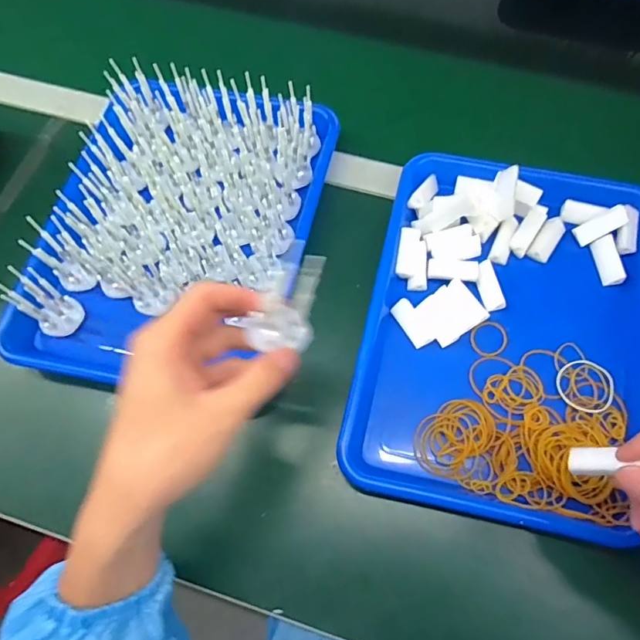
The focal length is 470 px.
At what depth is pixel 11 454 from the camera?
541 mm

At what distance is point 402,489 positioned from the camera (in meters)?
0.36

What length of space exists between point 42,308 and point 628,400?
0.52 metres

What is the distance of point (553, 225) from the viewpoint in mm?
449

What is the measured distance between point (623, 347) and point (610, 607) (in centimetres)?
21.1

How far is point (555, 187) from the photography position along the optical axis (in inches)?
17.71

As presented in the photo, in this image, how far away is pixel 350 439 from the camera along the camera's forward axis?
37.5 cm

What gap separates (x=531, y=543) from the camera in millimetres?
356

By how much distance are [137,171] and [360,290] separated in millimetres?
255

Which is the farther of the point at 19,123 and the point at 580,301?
the point at 19,123

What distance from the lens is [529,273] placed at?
44.7 cm

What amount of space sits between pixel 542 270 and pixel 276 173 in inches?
10.94

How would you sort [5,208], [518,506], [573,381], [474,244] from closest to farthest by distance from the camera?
[518,506] < [573,381] < [474,244] < [5,208]

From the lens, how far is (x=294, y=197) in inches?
19.18

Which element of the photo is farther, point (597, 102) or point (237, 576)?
point (597, 102)

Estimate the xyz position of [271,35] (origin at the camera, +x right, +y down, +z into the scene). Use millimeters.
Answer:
(-67, -422, 753)

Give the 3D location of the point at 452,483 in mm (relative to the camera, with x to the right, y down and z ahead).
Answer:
(108, 132, 365)

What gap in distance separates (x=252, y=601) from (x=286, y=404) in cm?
16.2

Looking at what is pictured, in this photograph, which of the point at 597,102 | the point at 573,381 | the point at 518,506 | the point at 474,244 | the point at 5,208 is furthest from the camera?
the point at 597,102

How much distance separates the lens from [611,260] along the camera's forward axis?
0.43m

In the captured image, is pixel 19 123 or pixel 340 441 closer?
pixel 340 441

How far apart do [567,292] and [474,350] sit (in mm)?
112

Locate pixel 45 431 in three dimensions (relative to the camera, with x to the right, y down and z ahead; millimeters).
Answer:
(-316, 131, 570)
